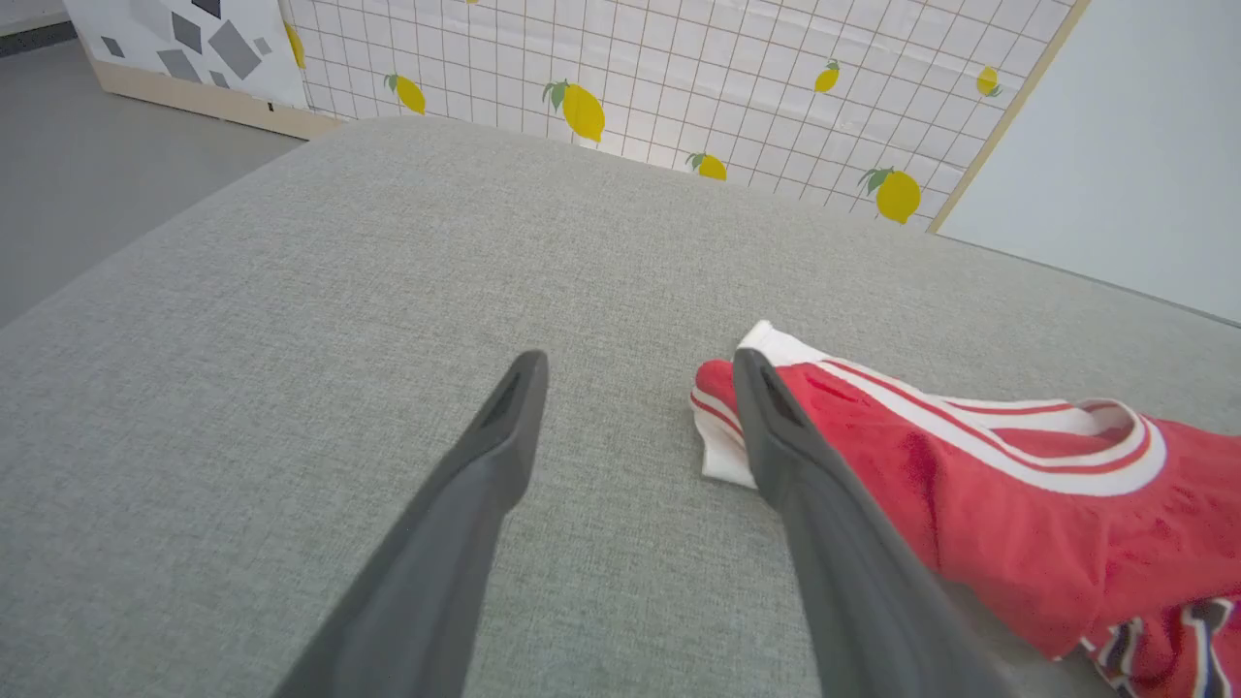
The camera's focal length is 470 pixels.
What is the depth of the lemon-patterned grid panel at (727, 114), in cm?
85.5
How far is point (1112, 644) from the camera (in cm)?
14.0
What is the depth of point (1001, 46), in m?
0.67
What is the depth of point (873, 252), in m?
0.33
